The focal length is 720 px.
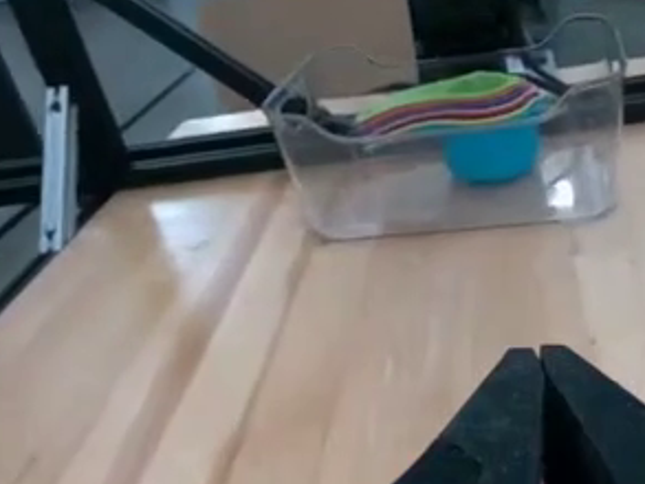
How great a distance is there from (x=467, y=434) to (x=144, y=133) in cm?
75.0

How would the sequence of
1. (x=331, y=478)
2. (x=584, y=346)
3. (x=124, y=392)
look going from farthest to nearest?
(x=124, y=392), (x=584, y=346), (x=331, y=478)

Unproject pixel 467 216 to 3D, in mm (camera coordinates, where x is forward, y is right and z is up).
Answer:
(500, 103, 18)

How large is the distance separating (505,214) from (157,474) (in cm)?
27.5

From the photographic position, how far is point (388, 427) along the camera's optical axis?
1.171ft

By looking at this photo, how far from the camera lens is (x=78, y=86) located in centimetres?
68.4

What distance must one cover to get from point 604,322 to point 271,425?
0.617ft

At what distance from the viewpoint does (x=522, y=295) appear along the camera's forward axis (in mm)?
420

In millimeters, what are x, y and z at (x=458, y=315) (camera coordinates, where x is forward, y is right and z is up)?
(421, 82, -44)

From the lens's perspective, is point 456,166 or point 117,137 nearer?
point 456,166

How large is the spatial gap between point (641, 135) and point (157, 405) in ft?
1.40

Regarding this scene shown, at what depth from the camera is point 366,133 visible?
47.8 cm

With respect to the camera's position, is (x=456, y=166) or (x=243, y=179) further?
(x=243, y=179)

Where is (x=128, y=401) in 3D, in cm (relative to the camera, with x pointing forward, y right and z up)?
(43.4, -10.7, -9.1)

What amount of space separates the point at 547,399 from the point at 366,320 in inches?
14.10

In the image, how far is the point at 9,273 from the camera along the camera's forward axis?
2.055 ft

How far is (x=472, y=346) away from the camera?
1.291 feet

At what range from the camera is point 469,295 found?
1.423 ft

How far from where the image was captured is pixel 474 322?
41.1 centimetres

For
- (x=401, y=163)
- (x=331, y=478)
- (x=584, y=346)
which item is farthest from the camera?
(x=401, y=163)

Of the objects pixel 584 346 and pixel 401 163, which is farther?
pixel 401 163

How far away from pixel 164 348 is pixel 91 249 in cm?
18.6

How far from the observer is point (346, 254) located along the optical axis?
20.38 inches
